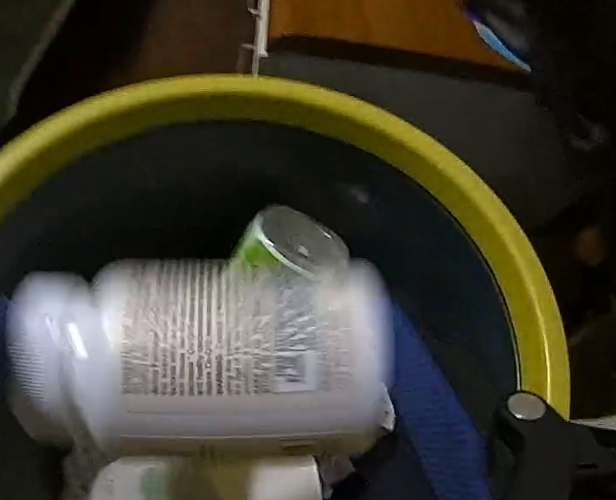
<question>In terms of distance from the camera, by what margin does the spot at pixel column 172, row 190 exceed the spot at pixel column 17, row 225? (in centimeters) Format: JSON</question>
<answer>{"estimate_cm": 5.2}</answer>
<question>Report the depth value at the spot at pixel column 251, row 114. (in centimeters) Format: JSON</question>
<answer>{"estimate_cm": 22.0}</answer>
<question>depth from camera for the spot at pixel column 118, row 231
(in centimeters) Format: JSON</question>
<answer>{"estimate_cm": 23.1}</answer>
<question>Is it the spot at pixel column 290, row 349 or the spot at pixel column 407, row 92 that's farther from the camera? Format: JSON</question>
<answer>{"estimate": "spot at pixel column 407, row 92"}</answer>
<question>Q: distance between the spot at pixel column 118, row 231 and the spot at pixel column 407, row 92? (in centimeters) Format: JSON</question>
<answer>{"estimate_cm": 33.2}</answer>
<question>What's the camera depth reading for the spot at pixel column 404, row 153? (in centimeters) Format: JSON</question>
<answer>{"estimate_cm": 21.9}</answer>
